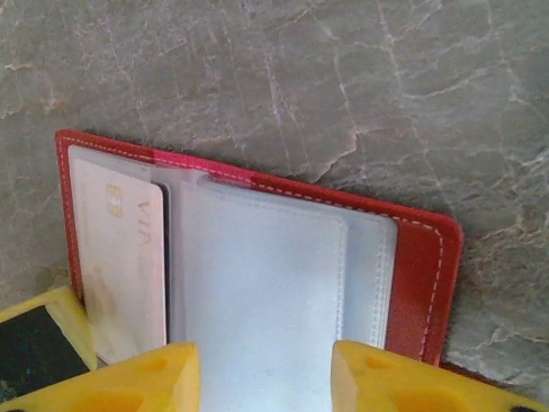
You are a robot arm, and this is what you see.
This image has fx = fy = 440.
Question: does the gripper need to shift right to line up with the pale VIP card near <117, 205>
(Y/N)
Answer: N

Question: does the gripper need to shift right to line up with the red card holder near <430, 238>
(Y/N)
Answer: Y

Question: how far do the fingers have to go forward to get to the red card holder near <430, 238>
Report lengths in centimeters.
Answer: 2.3 centimeters from the fingertips.

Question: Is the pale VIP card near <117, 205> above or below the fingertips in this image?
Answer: The pale VIP card near <117, 205> appears above the fingertips in the image.

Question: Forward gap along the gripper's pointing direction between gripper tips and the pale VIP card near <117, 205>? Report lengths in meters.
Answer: 0.079 meters from the fingertips.

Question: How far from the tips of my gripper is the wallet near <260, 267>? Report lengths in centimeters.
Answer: My estimate: 4.5 centimeters.

